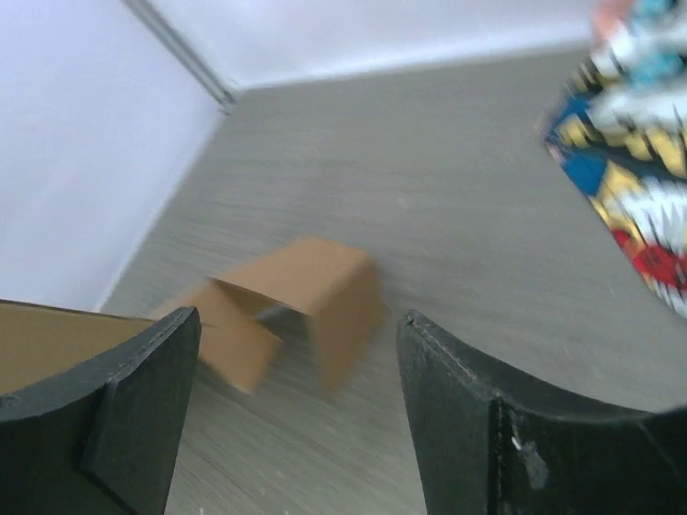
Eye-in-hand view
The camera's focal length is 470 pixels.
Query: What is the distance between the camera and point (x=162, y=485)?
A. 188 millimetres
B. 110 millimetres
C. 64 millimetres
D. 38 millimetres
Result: B
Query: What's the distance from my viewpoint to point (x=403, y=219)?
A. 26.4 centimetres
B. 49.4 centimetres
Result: B
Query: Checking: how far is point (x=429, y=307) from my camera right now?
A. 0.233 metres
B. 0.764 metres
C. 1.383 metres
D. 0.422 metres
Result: D
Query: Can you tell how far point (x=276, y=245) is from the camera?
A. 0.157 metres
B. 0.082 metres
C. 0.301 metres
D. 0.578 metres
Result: D
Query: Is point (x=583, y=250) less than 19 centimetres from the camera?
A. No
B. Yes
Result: A
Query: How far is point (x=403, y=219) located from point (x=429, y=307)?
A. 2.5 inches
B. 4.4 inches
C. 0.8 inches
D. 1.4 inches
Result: B
